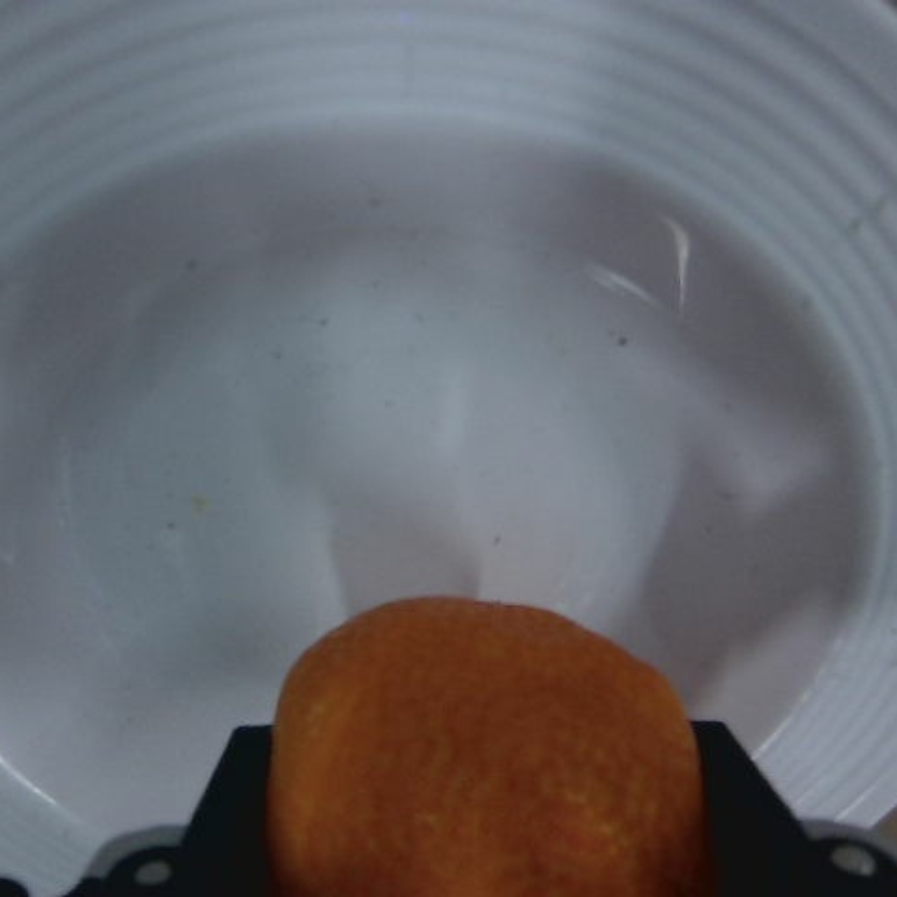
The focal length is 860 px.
- In the image, to point at the orange, up or down for the end effector?
= up
- Tell me whether the white round plate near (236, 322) sits left of the fingers.
= Yes
- Give the vertical distance between the gripper's pointing direction and the white round plate in the hand-mounted camera view. In centimeters, please. No need to be exact. Digits only. Positive means down.
= -8
- How far is the orange from where the picture was taken? In centimeters, please. No need to be exact. Digits only.
= 11
